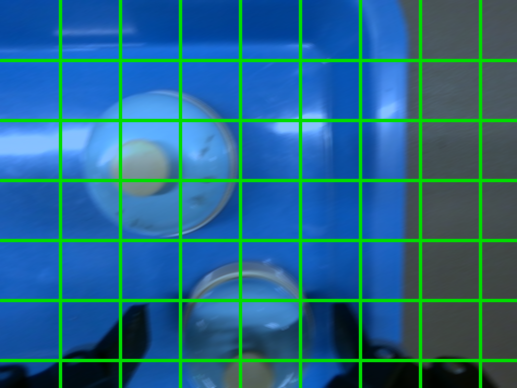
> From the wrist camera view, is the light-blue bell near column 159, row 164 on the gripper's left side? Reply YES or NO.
YES
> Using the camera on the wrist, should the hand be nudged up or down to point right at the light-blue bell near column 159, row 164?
Up
